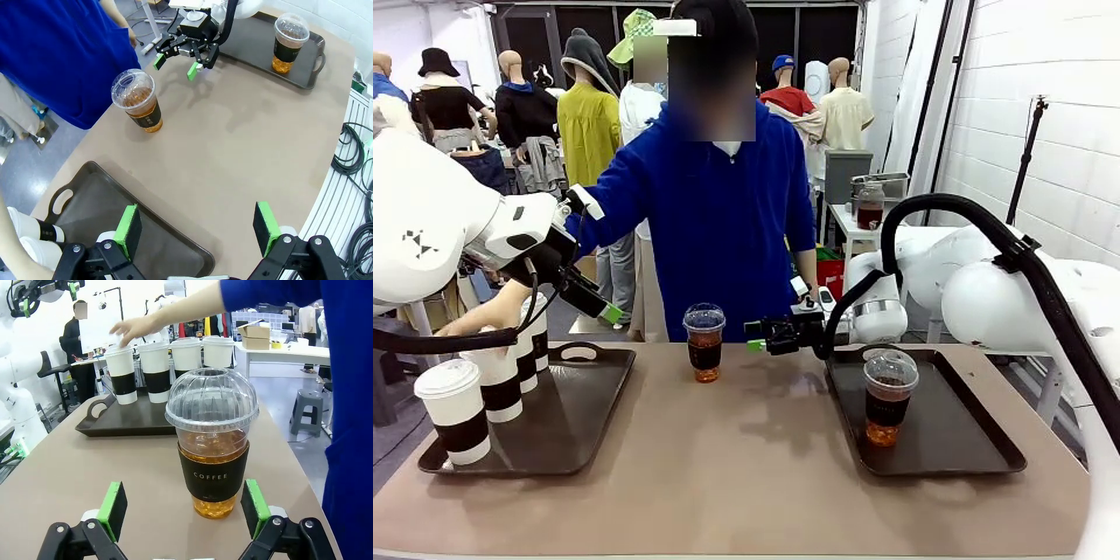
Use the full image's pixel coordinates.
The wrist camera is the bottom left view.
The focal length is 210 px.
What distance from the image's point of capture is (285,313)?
434.2cm

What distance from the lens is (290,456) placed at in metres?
0.35

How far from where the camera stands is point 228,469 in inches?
8.04

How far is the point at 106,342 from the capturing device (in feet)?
6.97

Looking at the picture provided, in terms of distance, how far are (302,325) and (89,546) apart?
5.04 meters

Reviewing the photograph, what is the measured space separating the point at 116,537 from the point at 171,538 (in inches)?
5.73

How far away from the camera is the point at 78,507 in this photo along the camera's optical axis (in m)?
0.28

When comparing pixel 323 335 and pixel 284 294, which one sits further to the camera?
pixel 323 335

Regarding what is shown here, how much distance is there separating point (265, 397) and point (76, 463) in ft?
9.56

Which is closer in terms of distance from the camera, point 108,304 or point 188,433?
point 188,433

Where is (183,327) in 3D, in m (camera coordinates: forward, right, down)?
(3.739, -0.069, -1.844)

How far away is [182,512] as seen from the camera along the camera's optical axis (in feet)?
0.88

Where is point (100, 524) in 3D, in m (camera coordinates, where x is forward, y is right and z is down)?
(0.092, -0.043, 0.050)

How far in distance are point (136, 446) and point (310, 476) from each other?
1.51m

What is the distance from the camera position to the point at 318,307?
339.2 cm

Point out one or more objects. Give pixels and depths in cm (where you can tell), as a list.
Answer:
- clear plastic cup (213,449)
- bare table (70,478): 34.0 cm

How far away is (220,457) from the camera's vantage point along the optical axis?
197 millimetres

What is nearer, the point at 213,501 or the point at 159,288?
the point at 213,501
